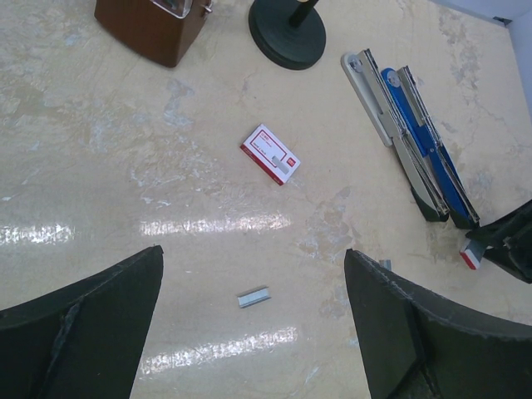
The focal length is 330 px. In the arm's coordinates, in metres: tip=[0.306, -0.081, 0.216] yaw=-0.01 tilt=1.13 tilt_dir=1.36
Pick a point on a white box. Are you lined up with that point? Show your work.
White box: pixel (264, 149)
Going straight down, the gripper lands at: (180, 270)
Error right in the picture ≈ 0.086 m
Error up in the picture ≈ 0.142 m
Picture right, in the arm's axes = (cos(yaw), sin(yaw)) = (cos(-0.01), sin(-0.01)) = (1.000, -0.010)
Picture up, in the arm's axes = (-sin(yaw), cos(yaw)) = (0.010, 1.000)
Move = error right × picture right + error up × picture up = 0.086 × (1.000, -0.010) + 0.142 × (0.010, 1.000) = (0.087, 0.141) m
Goal = tip + move = (0.306, -0.081) + (0.087, 0.141) = (0.393, 0.060) m
Distance to move = √(0.087² + 0.141²) = 0.166 m
Lined up (within 0.02 m)? 0.166 ≥ 0.02, so no
